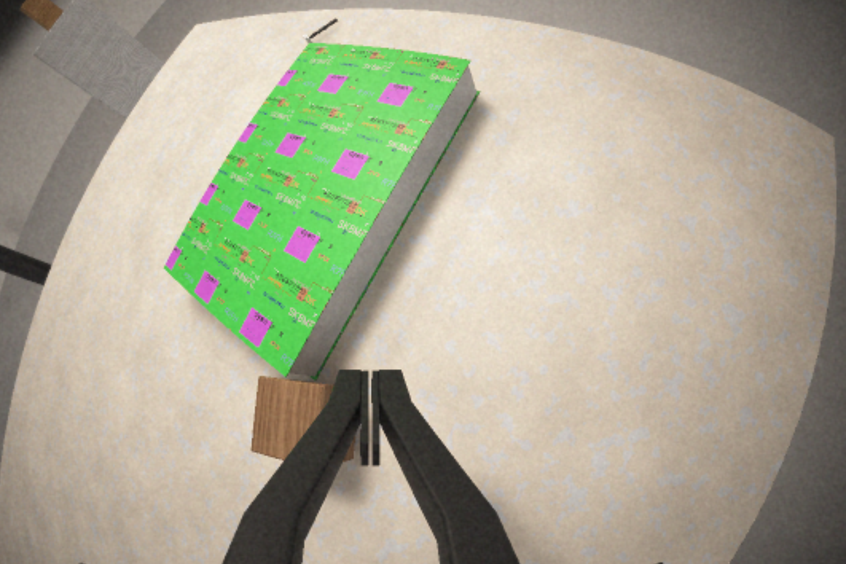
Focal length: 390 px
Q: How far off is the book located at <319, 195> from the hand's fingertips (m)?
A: I'd put it at 0.141 m.
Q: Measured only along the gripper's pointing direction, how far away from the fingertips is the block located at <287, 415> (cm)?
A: Something like 4.1 cm.
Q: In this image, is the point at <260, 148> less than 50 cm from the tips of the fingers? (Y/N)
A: Y
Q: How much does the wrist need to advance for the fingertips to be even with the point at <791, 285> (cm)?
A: Still 1.3 cm.
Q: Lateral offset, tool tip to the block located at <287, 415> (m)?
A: From here, 0.044 m left.
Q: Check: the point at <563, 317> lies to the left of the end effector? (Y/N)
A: N
